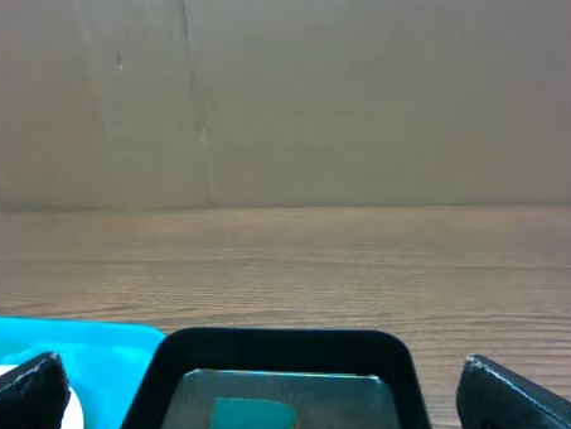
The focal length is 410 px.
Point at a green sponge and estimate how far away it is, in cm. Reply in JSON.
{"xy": [253, 423], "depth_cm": 25.4}
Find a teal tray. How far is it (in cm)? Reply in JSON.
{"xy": [105, 351], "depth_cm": 36.7}
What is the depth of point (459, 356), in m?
0.336
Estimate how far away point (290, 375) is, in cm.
32.4
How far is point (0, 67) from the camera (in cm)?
58.8
